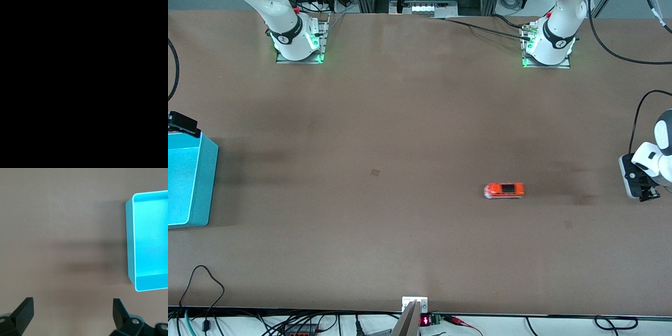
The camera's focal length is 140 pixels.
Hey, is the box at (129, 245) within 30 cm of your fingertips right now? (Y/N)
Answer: N.
